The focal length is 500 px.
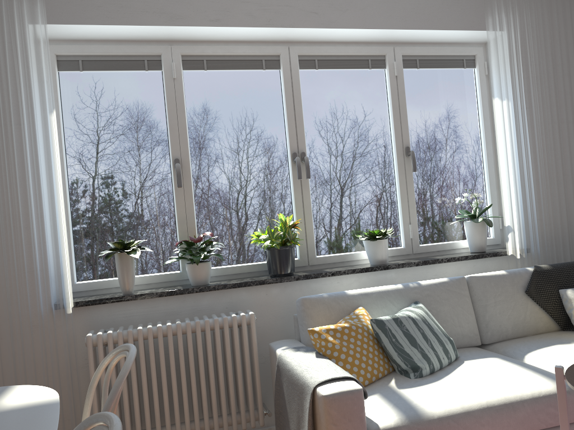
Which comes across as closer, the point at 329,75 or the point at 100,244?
the point at 100,244

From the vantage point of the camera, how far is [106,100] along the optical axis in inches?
118

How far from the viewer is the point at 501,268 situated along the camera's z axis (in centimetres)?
338

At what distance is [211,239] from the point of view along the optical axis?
3140 mm

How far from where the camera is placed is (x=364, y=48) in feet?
11.2

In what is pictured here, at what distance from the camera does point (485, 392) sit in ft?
6.96

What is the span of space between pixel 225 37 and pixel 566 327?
107 inches

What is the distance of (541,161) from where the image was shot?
11.1ft

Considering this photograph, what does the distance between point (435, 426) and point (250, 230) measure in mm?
1676

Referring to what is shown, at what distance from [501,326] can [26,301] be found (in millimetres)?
2622

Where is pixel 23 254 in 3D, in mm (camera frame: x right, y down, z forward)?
(-1368, 160, 2577)

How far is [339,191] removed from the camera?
3.37 meters

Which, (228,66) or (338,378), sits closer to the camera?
(338,378)

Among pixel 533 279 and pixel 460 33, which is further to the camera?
pixel 460 33

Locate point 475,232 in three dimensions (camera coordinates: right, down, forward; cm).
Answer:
(129, 6, 340)

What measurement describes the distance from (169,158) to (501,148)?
7.18ft

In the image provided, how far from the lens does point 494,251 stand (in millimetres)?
3432

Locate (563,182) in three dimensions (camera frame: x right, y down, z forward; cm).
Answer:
(191, -29, 342)

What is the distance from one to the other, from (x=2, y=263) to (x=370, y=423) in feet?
6.48

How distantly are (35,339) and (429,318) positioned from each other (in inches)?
80.7

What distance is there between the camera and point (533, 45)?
3421 mm

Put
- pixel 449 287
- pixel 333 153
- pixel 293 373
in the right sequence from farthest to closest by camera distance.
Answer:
pixel 333 153 → pixel 449 287 → pixel 293 373

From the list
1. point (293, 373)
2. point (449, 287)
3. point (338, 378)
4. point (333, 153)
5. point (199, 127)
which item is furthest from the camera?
point (333, 153)
